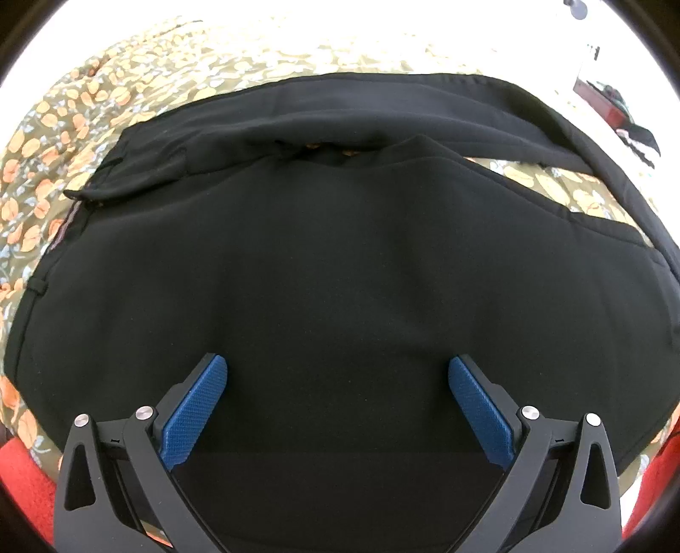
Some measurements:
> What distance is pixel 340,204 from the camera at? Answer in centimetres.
12.8 cm.
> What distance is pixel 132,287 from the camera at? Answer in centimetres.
10.9 cm.
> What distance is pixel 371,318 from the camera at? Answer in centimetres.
10.0 cm.
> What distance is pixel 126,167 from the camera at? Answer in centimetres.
15.4 cm.
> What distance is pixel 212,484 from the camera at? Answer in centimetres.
7.3 cm.
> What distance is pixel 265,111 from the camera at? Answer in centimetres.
20.7 cm.
